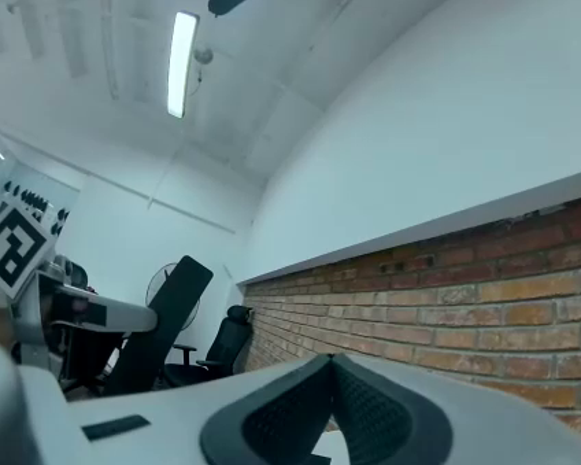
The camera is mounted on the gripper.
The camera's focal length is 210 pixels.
Which is nearer to us in this shot, the spot at (211, 166) or the spot at (304, 150)?
spot at (304, 150)
What is the true 3D distance from the spot at (448, 332) to the spot at (455, 92) in meters? No need to be exact. Leave out the unit.
0.8
I'm trying to figure out how much farther back the spot at (208, 302) is than the spot at (448, 332). Any idea in meters? No need to be exact. Leave out the unit.
2.2
Guess how far the spot at (455, 92) is from the lens. Measure in meters. No need to be exact. Leave out the unit.
0.5
For this image, determine the depth of the spot at (141, 287). Measure in meters. No need to be exact. Leave out the unit.
2.3
